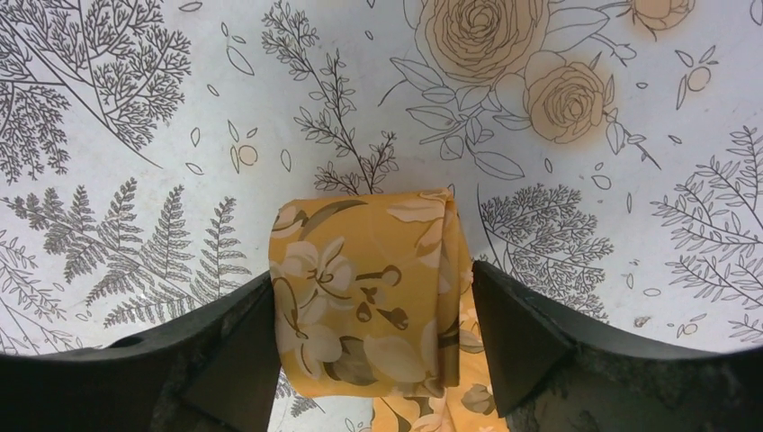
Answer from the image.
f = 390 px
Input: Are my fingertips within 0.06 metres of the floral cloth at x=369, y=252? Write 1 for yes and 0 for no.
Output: 1
